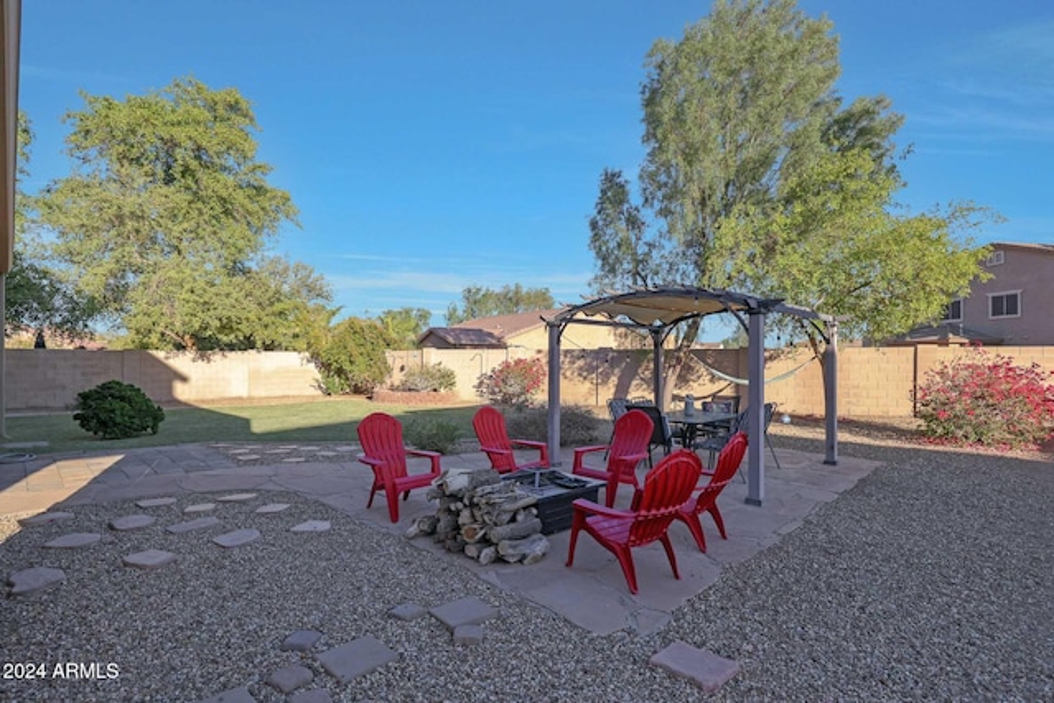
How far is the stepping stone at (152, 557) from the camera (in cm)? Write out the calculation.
Opposite edges: (123, 558), (175, 558)
True size ≈ 33.4 cm
Size in the image = 175 - 123 = 52 px
Focal length ≈ 550 px
Depth = focal length · true size / size in the image = 550 · 33.4 / 52 = 353.3 cm
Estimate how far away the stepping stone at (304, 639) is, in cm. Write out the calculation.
Opposite edges: (282, 641), (319, 641)
True size ≈ 17.1 cm
Size in the image = 319 - 282 = 37 px
Depth = focal length · true size / size in the image = 550 · 17.1 / 37 = 254.2 cm
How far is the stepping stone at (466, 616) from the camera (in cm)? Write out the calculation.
Opposite edges: (437, 619), (492, 606)
True size ≈ 28.8 cm
Size in the image = √((492 - 437)² + (619 - 606)²) = 57 px
Depth = focal length · true size / size in the image = 550 · 28.8 / 57 = 277.9 cm
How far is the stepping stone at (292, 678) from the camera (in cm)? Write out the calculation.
Opposite edges: (269, 686), (310, 669)
True size ≈ 17.7 cm
Size in the image = √((310 - 269)² + (686 - 669)²) = 44 px
Depth = focal length · true size / size in the image = 550 · 17.7 / 44 = 221.2 cm
